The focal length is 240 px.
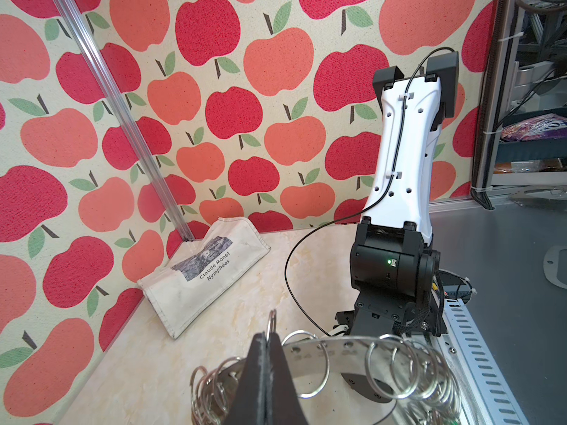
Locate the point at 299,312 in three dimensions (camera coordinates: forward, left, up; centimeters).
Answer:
(56.7, -3.5, -21.8)

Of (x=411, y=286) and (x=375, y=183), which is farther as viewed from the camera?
(x=375, y=183)

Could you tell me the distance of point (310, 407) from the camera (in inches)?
16.44

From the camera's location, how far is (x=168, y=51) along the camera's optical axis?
649 mm

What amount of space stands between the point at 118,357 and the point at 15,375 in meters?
0.185

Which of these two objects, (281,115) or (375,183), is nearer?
(375,183)

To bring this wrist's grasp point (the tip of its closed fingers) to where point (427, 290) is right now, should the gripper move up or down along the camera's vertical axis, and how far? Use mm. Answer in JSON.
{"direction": "down", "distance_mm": 30}

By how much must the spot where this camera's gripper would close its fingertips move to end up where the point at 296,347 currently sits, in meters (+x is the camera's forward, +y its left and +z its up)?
(0.034, -0.015, -0.018)

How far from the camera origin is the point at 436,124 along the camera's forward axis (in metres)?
0.367

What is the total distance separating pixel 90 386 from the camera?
529 mm

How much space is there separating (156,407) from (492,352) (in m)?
0.622

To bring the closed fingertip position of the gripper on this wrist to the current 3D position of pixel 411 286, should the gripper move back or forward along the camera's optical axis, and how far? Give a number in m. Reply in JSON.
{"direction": "forward", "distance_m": 0.176}

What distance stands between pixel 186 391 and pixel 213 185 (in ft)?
1.920

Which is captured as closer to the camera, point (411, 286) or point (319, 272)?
point (411, 286)

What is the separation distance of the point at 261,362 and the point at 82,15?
98.1 cm

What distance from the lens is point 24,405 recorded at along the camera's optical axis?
1.517ft

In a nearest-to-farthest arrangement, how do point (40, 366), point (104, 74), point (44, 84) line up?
point (40, 366) → point (44, 84) → point (104, 74)

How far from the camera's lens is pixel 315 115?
688mm

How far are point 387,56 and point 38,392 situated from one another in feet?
3.532

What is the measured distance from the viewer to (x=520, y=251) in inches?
22.38

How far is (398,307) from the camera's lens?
28.4cm

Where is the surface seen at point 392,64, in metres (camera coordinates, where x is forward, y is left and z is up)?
(0.606, -0.265, 0.343)

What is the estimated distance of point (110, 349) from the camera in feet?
1.975

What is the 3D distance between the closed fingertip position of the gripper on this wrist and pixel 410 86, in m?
0.341

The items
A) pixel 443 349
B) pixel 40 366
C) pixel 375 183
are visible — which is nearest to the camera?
pixel 375 183

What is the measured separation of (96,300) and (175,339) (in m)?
0.262

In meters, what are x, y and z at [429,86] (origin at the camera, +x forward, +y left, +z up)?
(0.303, -0.176, 0.143)
